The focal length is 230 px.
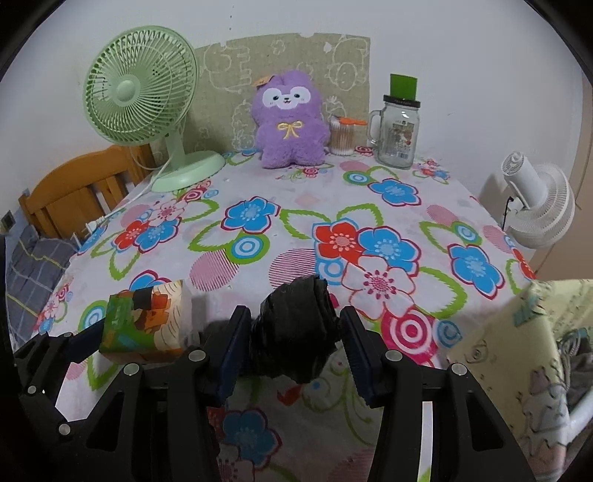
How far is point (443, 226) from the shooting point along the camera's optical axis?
0.255 meters

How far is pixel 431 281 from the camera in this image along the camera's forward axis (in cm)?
19.3

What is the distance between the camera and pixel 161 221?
29.9 cm

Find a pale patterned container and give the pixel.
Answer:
[519,352]

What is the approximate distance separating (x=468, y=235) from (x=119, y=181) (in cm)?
82.4

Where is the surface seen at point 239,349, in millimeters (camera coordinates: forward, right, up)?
(93, -24, -42)

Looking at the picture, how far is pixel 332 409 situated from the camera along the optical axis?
4.90 inches

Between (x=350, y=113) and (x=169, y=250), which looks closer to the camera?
(x=169, y=250)

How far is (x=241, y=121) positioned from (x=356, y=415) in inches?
22.11

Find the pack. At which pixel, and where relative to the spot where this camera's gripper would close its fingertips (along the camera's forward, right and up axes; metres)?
(148, 326), offset (-0.010, -0.095, -0.010)

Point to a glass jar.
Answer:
[398,126]

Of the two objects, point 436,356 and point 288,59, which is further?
point 288,59

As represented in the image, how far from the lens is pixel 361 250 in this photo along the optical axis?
0.230 meters

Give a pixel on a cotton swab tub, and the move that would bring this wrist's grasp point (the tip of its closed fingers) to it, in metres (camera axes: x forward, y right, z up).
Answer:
(343,137), offset (0.282, 0.097, 0.271)

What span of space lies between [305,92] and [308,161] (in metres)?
0.145

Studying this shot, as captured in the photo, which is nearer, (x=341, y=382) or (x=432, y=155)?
(x=341, y=382)

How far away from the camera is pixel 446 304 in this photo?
0.173 m

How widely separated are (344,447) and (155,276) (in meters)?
0.240

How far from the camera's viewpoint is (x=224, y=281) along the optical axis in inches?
8.30

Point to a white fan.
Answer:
(537, 200)

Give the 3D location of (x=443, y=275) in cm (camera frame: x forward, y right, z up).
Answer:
(19.8, 15.2, -2.2)

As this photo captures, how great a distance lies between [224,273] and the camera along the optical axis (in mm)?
218

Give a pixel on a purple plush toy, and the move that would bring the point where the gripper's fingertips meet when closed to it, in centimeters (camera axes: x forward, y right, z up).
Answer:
[289, 122], offset (22.5, -1.0, 26.7)
